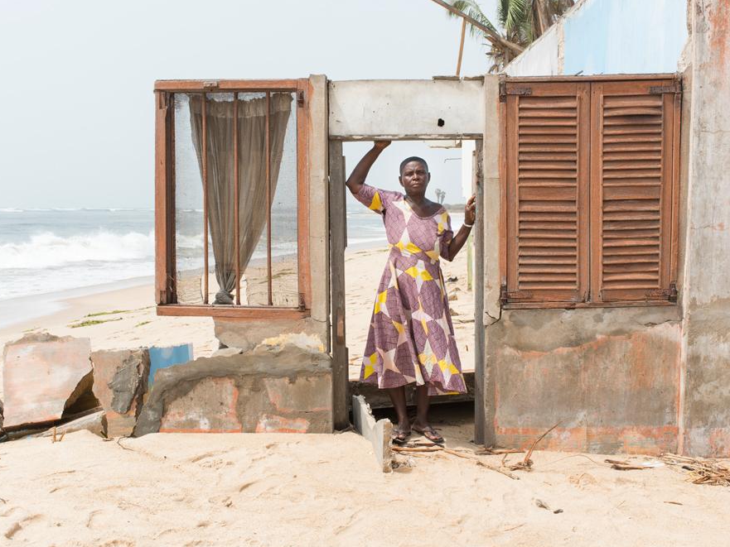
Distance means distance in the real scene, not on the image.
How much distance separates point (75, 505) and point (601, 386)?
3.22m

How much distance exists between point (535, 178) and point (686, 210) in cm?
97

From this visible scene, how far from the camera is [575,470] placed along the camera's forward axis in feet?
15.3

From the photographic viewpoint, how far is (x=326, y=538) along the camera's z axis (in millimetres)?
3591

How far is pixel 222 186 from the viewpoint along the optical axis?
16.8 ft

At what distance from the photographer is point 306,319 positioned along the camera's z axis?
5.05 m

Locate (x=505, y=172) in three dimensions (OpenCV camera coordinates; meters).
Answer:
(0.90, -0.65, 4.90)

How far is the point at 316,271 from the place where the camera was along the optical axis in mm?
5003

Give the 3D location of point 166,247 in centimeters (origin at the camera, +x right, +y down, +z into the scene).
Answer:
(-130, -17, 506)

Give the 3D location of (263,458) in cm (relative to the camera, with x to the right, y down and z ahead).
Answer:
(-60, 110, 458)

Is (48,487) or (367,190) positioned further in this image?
(367,190)

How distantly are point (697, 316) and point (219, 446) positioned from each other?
3.13 m

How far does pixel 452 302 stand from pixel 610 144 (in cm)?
670

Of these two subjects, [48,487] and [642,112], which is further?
[642,112]

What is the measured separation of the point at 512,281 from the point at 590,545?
1880 mm

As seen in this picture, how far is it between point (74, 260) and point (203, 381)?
23371mm

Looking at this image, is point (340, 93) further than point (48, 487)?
Yes

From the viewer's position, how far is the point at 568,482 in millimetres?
4439

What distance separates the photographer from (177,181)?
510 cm

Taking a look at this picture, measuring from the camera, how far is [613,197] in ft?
16.1

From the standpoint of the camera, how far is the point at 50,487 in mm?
4064
